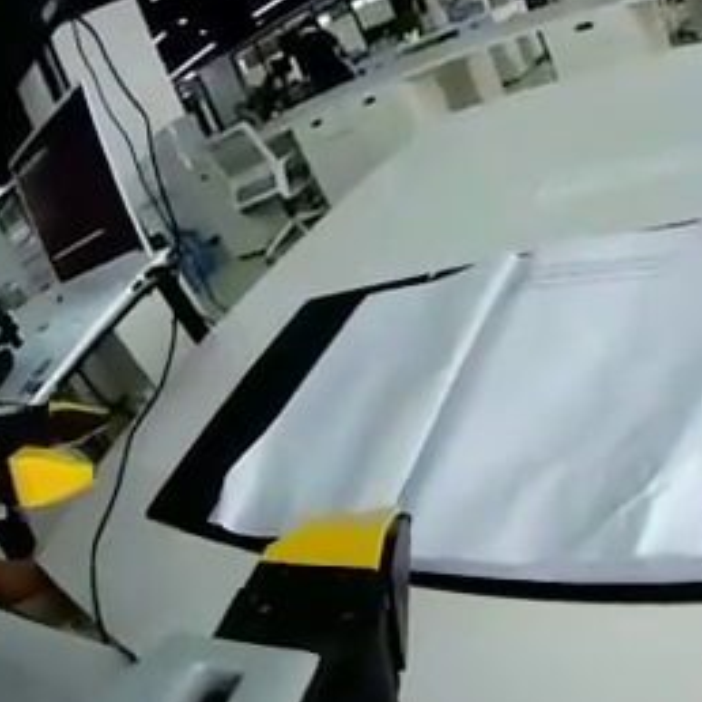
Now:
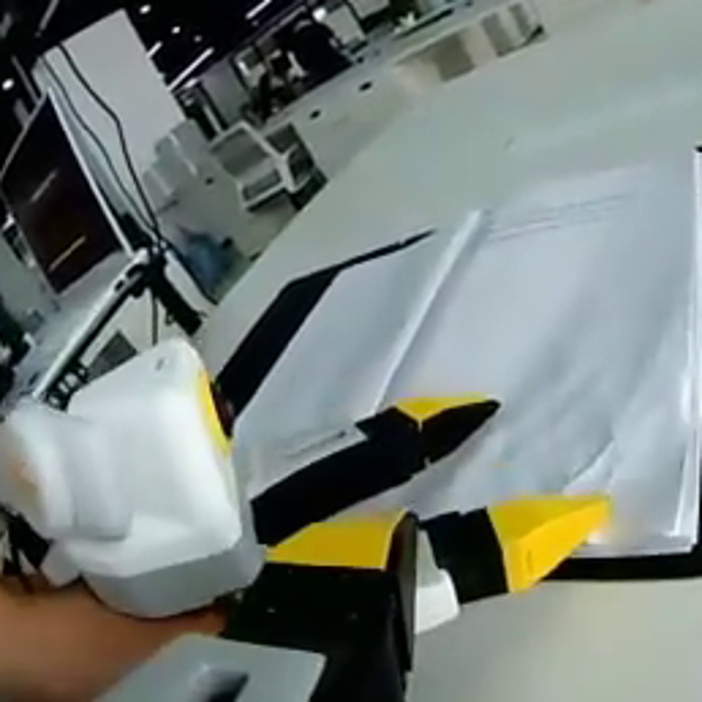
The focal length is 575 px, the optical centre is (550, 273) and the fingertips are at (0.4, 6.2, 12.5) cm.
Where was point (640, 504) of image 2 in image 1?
[678, 542]
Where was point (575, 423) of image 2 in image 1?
[622, 464]
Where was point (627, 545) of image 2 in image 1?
[670, 573]
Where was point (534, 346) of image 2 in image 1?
[580, 393]
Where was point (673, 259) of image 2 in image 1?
out of view
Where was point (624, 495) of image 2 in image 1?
[665, 535]
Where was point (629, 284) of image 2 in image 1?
[669, 342]
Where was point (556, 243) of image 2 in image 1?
[597, 296]
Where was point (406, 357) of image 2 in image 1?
[452, 391]
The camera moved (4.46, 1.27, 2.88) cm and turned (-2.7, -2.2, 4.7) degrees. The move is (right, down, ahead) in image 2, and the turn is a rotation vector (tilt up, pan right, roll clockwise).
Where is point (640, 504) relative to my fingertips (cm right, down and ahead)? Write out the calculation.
Match in image 1: (678, 542)
Lens distortion: too large to triangulate
Estimated depth ≈ 19.4 cm
Right of the camera ≈ 3.2 cm
Down from the camera ≈ 8.3 cm
From the fingertips = (right, down, depth) - fingertips = (3.2, 8.3, 19.4) - (0.4, 6.2, 12.5) = (2.8, 2.1, 6.9) cm
Between the fingers? no
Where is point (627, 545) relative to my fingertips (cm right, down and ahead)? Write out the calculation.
Match in image 1: (670, 573)
Lens distortion: too large to triangulate
Estimated depth ≈ 18.8 cm
Right of the camera ≈ 2.7 cm
Down from the camera ≈ 9.7 cm
From the fingertips = (right, down, depth) - fingertips = (2.7, 9.7, 18.8) - (0.4, 6.2, 12.5) = (2.3, 3.5, 6.3) cm
Between the fingers? no
